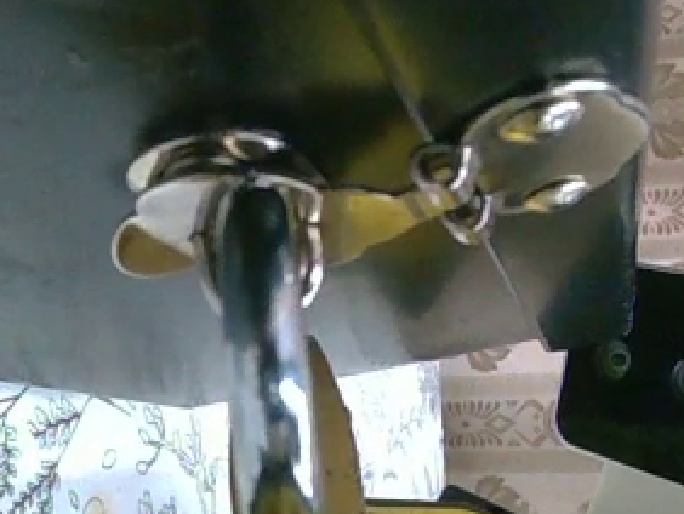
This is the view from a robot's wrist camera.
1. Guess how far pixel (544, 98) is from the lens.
75 millimeters
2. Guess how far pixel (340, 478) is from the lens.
92 millimeters
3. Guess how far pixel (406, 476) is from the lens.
505 millimeters
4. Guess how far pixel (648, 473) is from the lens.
205 millimeters
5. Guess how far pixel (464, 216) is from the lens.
94 millimeters
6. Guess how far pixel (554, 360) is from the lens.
664 millimeters
